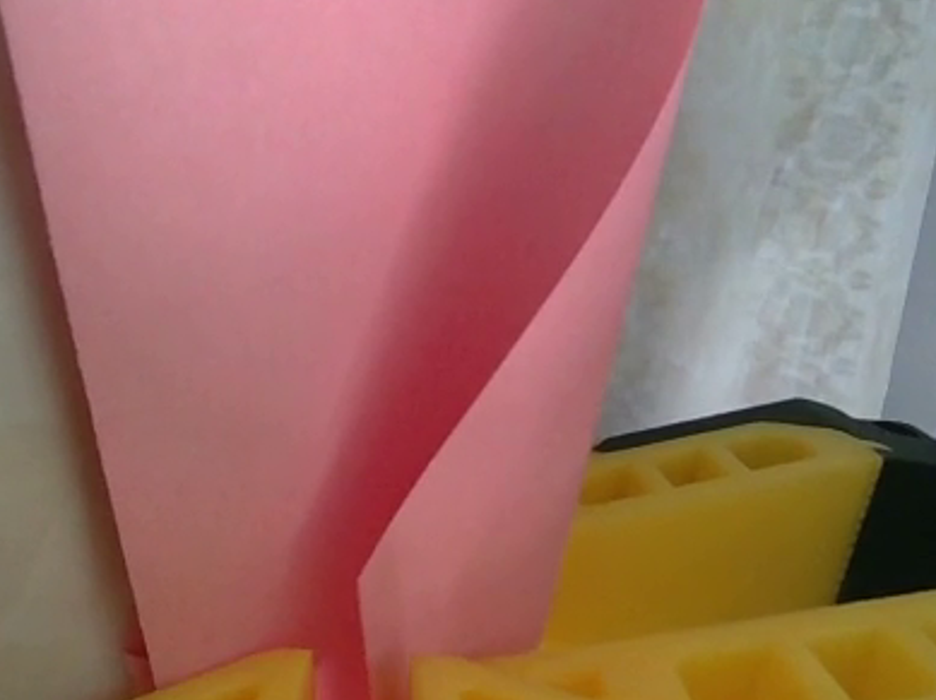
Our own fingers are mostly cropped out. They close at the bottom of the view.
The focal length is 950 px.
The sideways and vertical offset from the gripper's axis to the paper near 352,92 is 0.1 cm left and 5.5 cm up.
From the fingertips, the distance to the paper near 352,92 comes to 5.8 cm.
